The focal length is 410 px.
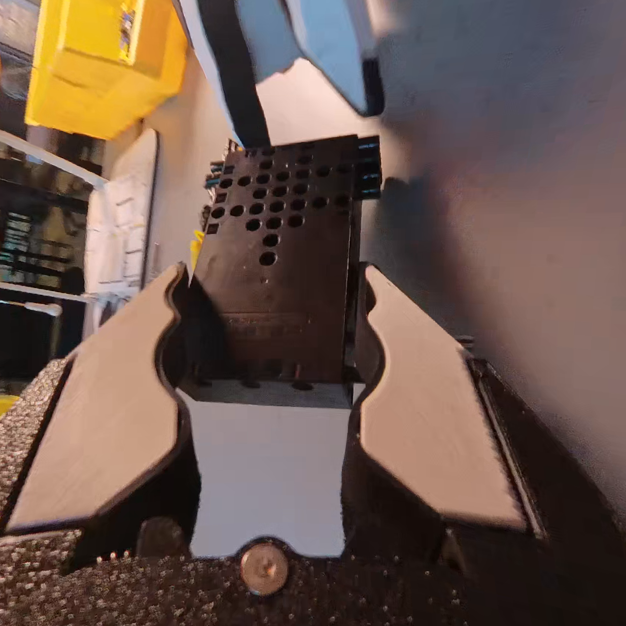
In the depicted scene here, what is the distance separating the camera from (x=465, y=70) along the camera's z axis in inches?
6.21

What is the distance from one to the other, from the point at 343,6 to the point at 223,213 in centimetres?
7.9

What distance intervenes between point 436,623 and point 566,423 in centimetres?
9.2

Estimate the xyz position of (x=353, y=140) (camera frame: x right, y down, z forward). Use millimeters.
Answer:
(15, -68, 161)

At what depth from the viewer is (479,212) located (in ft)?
0.48

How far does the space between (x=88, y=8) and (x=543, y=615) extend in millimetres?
732

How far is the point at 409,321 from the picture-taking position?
0.353 feet

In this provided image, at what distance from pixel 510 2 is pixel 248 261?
128 mm

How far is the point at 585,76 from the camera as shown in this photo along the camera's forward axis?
128 mm

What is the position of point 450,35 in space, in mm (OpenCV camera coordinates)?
(52, -109, 164)

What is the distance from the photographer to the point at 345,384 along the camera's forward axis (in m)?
0.12

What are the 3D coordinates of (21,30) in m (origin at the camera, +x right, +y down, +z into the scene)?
(-0.384, -0.371, 0.497)

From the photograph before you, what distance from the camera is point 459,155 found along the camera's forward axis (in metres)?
0.16

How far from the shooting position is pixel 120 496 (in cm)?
6.2

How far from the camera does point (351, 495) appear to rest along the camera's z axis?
8.0cm

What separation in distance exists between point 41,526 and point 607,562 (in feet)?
0.27

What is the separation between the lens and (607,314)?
11.8cm
